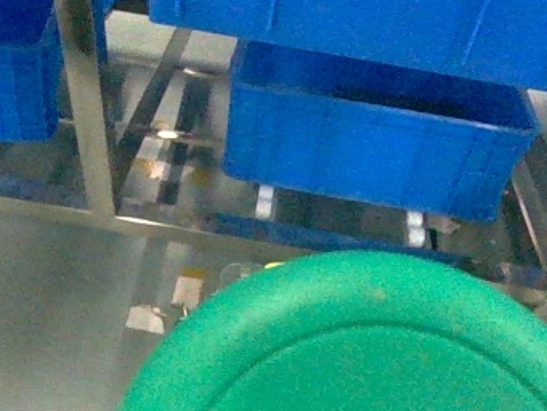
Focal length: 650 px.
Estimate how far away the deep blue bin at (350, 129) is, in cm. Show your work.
Actual span ≈ 40.9 cm
Endpoints: (232, 108), (518, 159)
Span in pixels = sqrt((518 - 232)^2 + (159 - 108)^2) = 291 px
Depth = focal length * actual span / span in pixels = 650 * 40.9 / 291 = 91.4 cm
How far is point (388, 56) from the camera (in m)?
0.461
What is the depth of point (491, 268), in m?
0.918
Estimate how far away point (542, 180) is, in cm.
105.6
